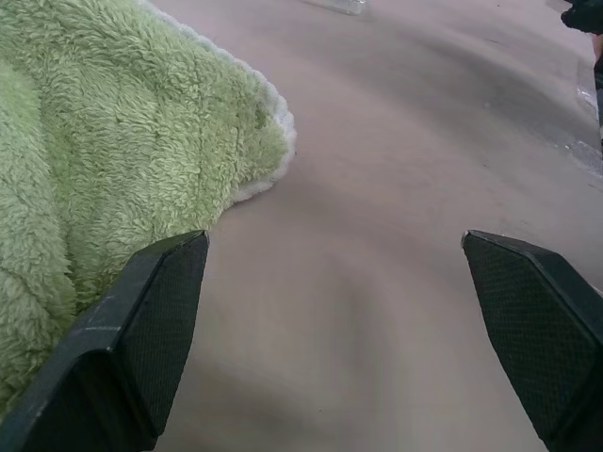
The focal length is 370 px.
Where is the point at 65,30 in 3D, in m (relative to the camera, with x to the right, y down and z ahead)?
(-0.066, -0.055, 0.102)

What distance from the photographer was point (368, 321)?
0.411 feet

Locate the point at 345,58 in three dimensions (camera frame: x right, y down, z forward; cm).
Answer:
(2.7, -10.6, 23.2)

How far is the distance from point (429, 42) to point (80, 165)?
26.5 centimetres

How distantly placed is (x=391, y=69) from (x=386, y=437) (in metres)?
0.216

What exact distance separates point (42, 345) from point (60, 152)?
0.050m

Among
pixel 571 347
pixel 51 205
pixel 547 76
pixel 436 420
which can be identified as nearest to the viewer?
pixel 571 347

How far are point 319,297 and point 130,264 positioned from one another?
72 millimetres

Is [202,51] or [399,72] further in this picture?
[399,72]

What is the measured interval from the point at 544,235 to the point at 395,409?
119 mm

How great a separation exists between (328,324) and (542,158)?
0.600 ft

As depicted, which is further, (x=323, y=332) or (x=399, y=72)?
(x=399, y=72)

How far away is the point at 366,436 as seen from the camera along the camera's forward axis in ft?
0.338

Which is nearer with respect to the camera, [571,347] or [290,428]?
[571,347]

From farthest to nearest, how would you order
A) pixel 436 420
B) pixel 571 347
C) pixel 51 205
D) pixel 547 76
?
pixel 547 76 > pixel 436 420 > pixel 51 205 > pixel 571 347

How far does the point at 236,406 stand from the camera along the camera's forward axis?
3.91 inches

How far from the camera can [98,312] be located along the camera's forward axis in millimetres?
61

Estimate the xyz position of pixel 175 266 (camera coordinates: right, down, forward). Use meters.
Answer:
(-0.026, 0.008, 0.076)

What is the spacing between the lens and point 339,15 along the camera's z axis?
0.268 m

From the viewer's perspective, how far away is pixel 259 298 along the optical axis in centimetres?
12.2

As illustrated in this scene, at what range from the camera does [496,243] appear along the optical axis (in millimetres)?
87

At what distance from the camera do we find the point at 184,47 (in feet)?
0.362

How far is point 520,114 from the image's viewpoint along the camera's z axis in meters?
0.249
